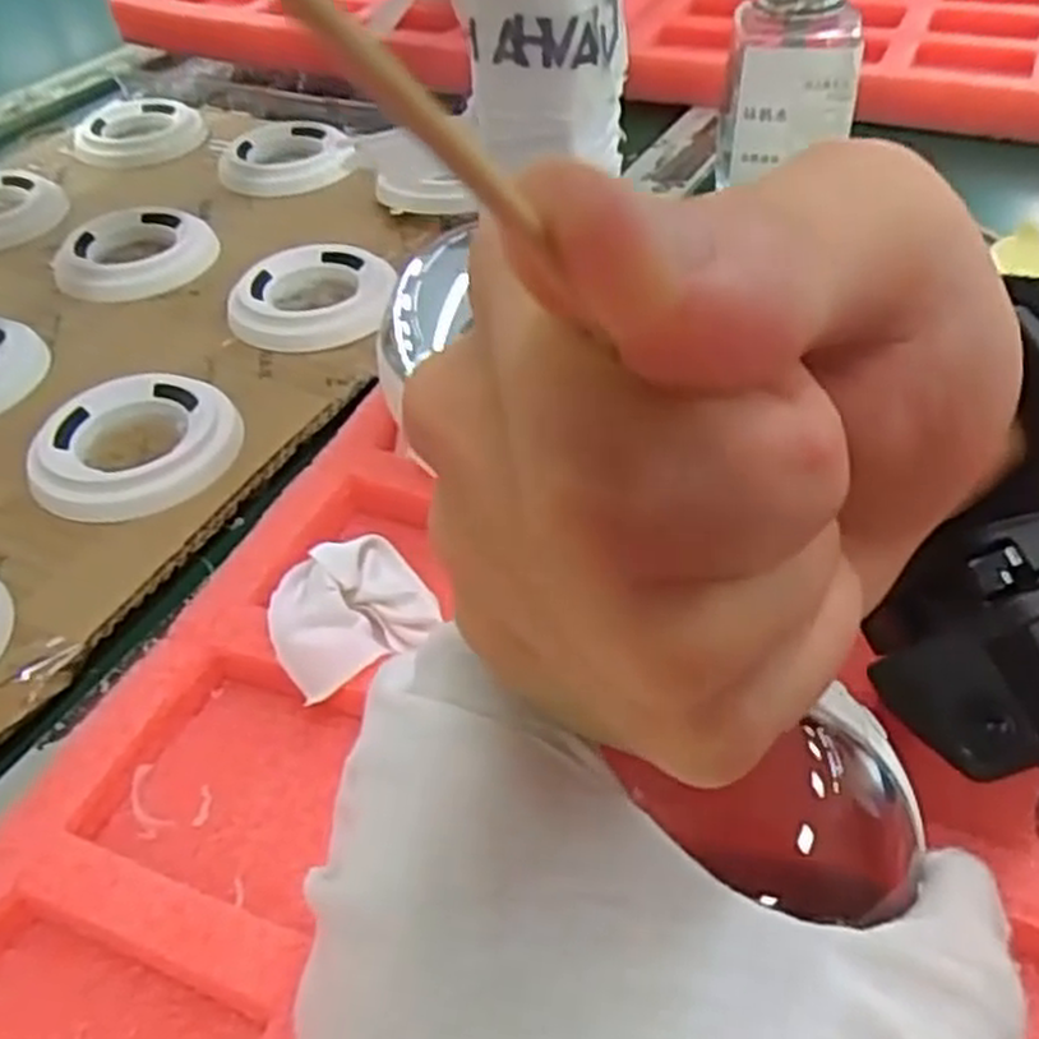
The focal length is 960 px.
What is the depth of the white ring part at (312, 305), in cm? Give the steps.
Opposite edges: (227, 299), (389, 299)
Real size: about 6.7 cm
Size in pixels = 389 - 227 = 162 px
Distance from the camera = focal length * real size / size in pixels = 960 * 6.7 / 162 = 39.7 cm
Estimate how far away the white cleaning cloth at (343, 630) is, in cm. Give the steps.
Opposite edges: (276, 658), (416, 573)
Real size: about 4.2 cm
Size in pixels = sqrt((416 - 276)^2 + (658 - 573)^2) = 164 px
Distance from the camera = focal length * real size / size in pixels = 960 * 4.2 / 164 = 24.6 cm
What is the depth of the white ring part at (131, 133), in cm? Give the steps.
Opposite edges: (72, 138), (207, 130)
Real size: about 7.6 cm
Size in pixels = sqrt((207 - 72)^2 + (138 - 130)^2) = 135 px
Distance from the camera = focal length * real size / size in pixels = 960 * 7.6 / 135 = 54.0 cm
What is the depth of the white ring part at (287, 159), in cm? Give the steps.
Opposite edges: (218, 160), (355, 159)
Real size: about 7.2 cm
Size in pixels = sqrt((355 - 218)^2 + (160 - 159)^2) = 137 px
Distance from the camera = focal length * real size / size in pixels = 960 * 7.2 / 137 = 50.5 cm
